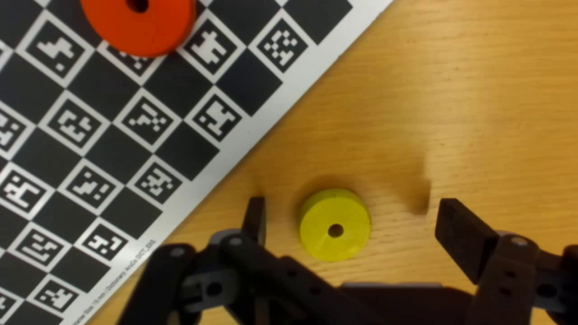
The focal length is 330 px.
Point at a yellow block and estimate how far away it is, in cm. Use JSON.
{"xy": [332, 247], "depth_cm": 16.2}
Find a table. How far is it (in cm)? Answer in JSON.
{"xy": [487, 81], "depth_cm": 15.1}
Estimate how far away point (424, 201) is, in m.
0.17
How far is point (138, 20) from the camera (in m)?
0.11
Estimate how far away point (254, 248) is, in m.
0.11
